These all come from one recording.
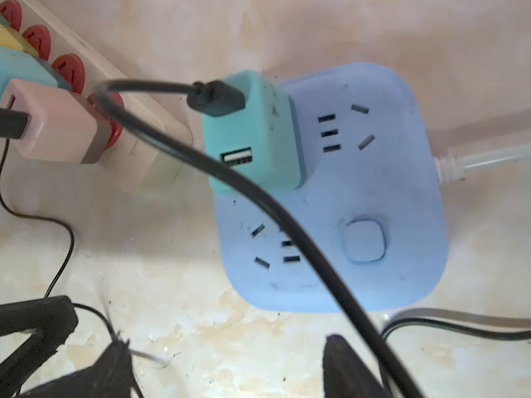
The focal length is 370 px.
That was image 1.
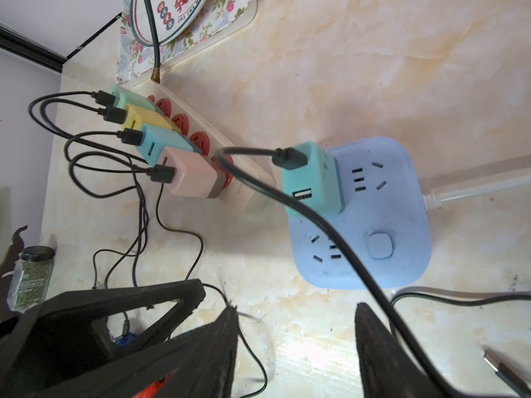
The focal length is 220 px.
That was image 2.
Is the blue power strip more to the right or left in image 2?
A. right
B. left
A
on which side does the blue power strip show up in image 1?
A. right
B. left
A
